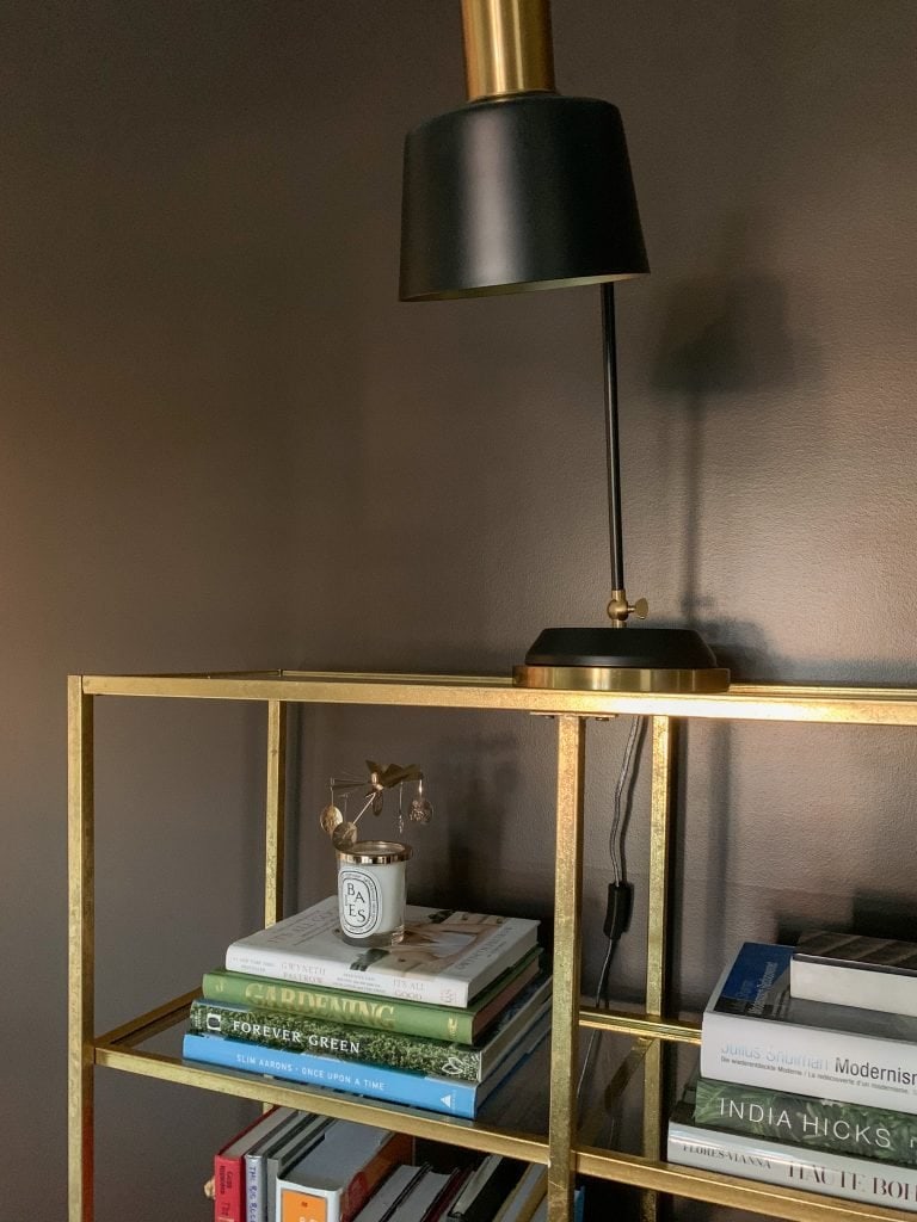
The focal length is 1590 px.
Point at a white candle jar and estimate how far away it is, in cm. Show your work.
Location: (371, 893)
Edges: (370, 945), (374, 841)
Span in the image = √((374 − 370)² + (945 − 841)²) = 104 px
Physical span ≈ 10.4 cm
Distance from the camera = focal length × physical span ÷ span in the image = 1590 × 10.4 ÷ 104 = 159.0 cm
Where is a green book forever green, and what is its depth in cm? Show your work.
Location: (376, 1038)
Edges: (189, 1029), (541, 1019)
Span in the image = √((541 − 189)² + (1029 − 1019)²) = 352 px
Physical span ≈ 33.6 cm
Distance from the camera = focal length × physical span ÷ span in the image = 1590 × 33.6 ÷ 352 = 151.8 cm
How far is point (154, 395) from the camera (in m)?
2.038
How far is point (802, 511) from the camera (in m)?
1.663
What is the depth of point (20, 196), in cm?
214.2
